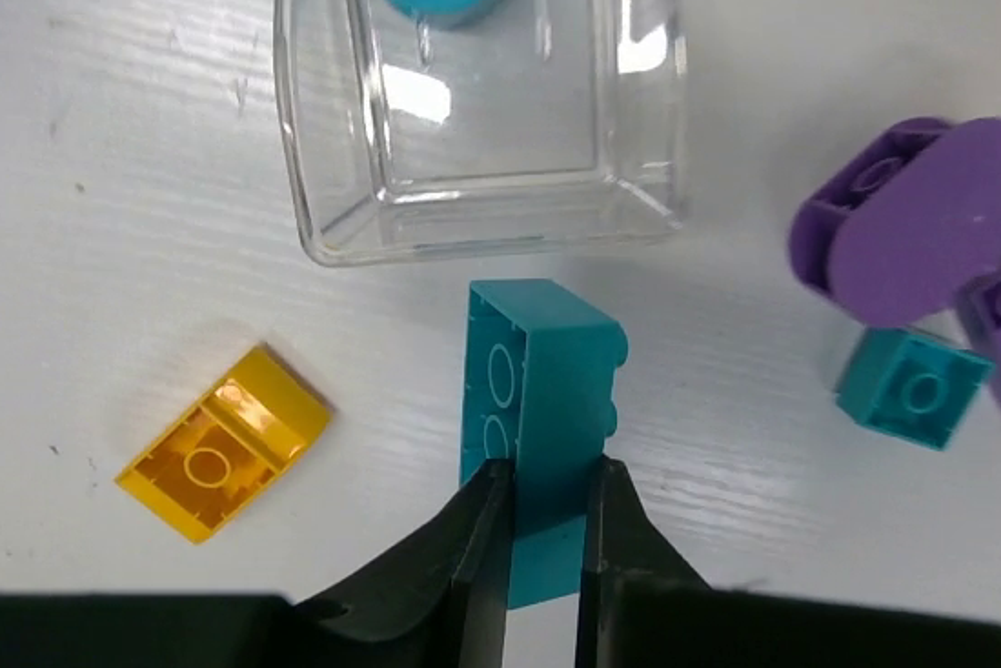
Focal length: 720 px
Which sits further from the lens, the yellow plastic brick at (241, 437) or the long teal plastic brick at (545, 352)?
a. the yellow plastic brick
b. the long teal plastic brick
a
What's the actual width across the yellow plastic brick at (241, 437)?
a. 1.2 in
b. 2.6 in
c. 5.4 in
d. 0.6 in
a
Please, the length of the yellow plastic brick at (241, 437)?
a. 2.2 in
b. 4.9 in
a
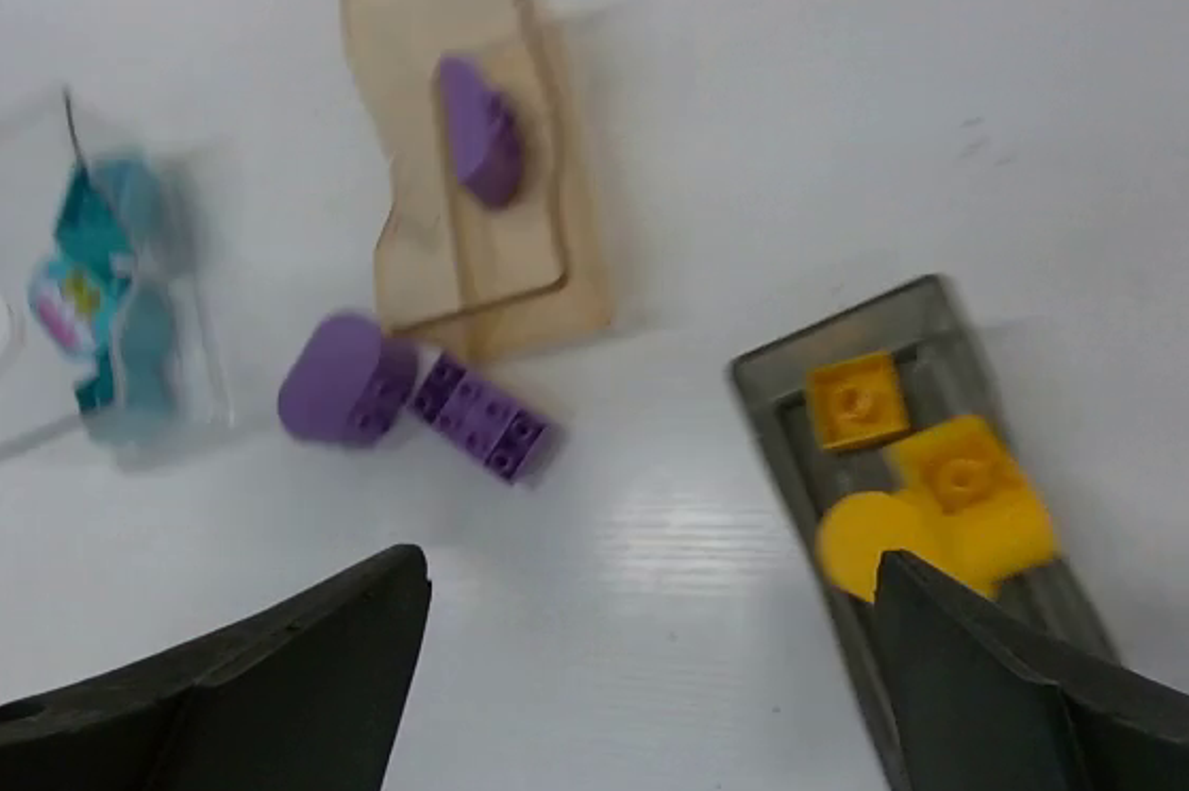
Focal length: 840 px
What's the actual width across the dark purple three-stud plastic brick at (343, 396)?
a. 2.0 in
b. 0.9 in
a
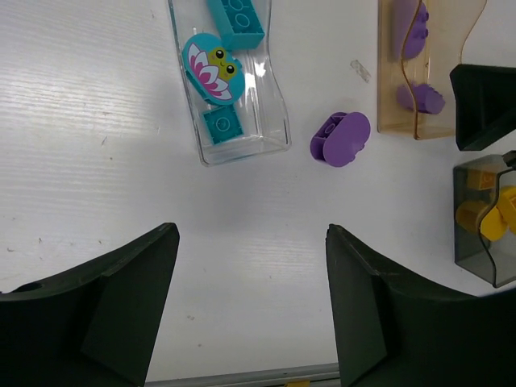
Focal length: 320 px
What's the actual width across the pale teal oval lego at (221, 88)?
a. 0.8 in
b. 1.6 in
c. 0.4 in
b
